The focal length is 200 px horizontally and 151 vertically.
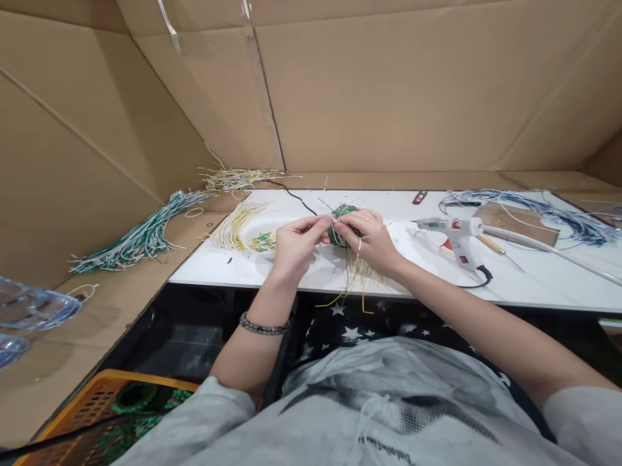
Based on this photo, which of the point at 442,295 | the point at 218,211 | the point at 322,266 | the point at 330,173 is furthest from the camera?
the point at 330,173

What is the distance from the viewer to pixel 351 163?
731mm

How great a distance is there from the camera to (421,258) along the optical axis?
0.357 metres

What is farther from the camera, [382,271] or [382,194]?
[382,194]

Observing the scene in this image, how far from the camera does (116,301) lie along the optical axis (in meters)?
0.329

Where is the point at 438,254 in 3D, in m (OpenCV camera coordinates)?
(0.230, 0.052, 0.359)

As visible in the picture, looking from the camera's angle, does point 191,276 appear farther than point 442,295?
Yes

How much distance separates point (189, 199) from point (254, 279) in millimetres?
406

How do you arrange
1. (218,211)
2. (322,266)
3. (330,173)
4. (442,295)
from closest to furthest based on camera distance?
(442,295) → (322,266) → (218,211) → (330,173)

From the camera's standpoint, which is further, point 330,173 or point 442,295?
point 330,173

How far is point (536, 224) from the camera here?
391 mm

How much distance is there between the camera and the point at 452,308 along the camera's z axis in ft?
0.810

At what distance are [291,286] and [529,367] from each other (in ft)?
0.905

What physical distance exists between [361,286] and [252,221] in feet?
0.994

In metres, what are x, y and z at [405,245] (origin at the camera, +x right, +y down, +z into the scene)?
(0.185, 0.031, 0.389)

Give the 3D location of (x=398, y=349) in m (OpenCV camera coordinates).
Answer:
(0.159, 0.281, 0.366)

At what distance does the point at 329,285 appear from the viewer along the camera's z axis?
32.5cm

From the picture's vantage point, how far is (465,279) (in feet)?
1.020

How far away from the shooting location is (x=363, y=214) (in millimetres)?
311

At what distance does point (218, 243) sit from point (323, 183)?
15.96 inches

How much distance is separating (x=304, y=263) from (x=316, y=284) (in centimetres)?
7.7

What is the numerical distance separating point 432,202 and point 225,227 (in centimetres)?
51.0

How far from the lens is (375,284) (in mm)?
317
